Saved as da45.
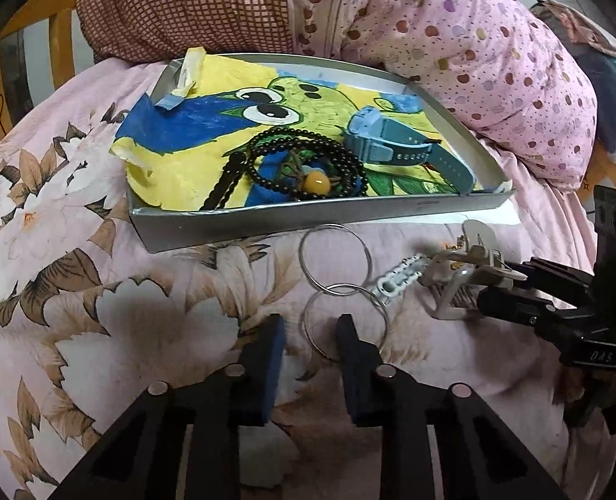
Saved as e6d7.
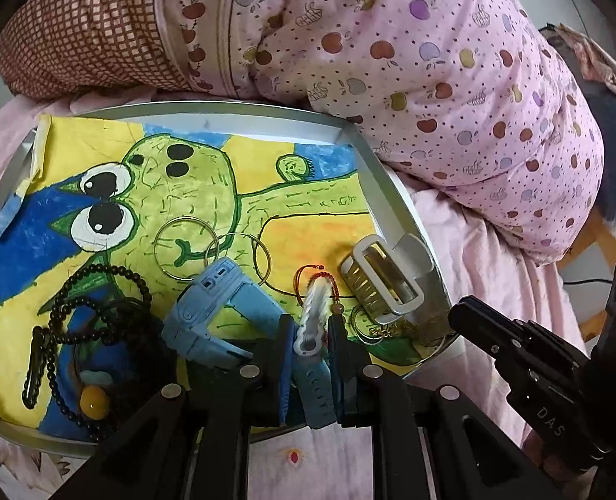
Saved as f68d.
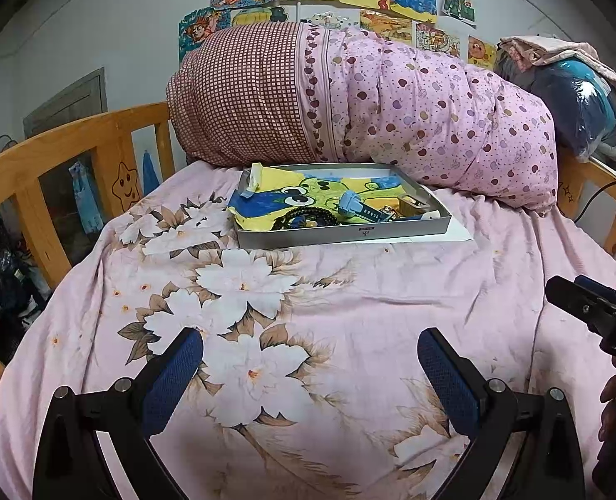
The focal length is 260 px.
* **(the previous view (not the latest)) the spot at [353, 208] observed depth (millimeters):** 235
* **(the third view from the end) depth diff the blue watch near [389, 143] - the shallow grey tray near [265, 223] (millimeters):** 38
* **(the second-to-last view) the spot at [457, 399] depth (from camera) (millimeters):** 59
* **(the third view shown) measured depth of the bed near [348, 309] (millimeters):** 260
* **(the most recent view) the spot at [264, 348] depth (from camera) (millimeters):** 221
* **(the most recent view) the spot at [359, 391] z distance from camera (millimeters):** 183
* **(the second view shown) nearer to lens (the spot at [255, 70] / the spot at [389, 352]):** spot at [389, 352]
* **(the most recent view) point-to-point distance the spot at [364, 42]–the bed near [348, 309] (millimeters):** 553
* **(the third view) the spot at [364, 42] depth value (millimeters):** 419
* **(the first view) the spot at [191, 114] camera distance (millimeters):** 195
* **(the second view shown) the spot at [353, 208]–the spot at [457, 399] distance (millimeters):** 195
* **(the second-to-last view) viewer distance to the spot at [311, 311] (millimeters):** 126
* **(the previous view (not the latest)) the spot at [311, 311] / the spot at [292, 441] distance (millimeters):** 82
